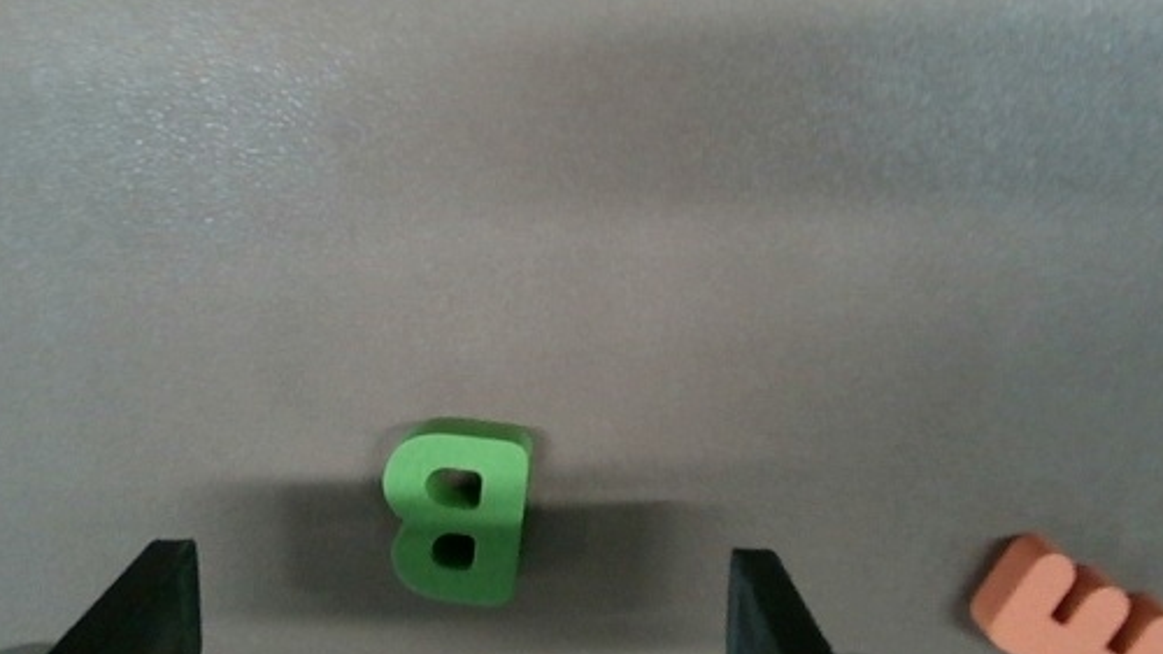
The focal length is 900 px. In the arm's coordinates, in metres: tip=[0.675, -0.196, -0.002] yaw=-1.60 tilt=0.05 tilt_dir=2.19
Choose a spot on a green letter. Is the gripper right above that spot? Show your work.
Green letter: at (459, 473)
Spot straight below the gripper: (464, 590)
Offset right in the image ≈ -0.001 m
Offset up in the image ≈ 0.021 m
Image right, in the arm's axes = (cos(yaw), sin(yaw)) = (cos(-1.60), sin(-1.60)) = (-0.029, -1.000)
Image up, in the arm's axes = (-sin(yaw), cos(yaw)) = (1.000, -0.029)
Move = offset right · image right + offset up · image up = -0.001 · (-0.029, -1.000) + 0.021 · (1.000, -0.029) = (0.021, 0.000) m
Target = tip + move = (0.675, -0.196) + (0.021, 0.000) = (0.696, -0.196) m
Length of the move = √(0.021² + 0.000²) = 0.021 m
Lined up (within 0.02 m)? 0.021 ≥ 0.02, so no
